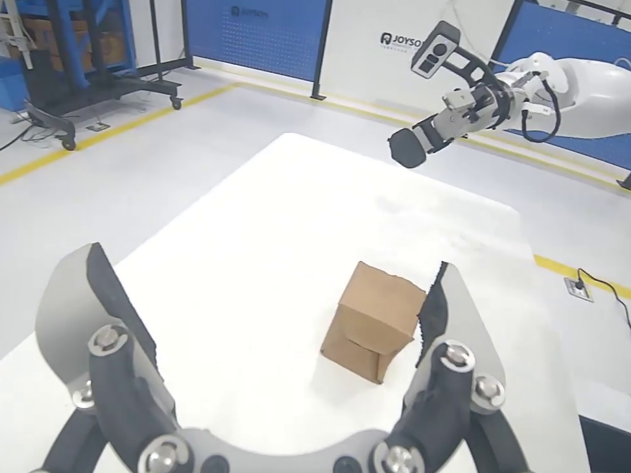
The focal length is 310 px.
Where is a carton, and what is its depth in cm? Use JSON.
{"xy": [374, 319], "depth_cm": 28.9}
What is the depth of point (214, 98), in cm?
277.3
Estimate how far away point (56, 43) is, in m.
1.859
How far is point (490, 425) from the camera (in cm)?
7.4
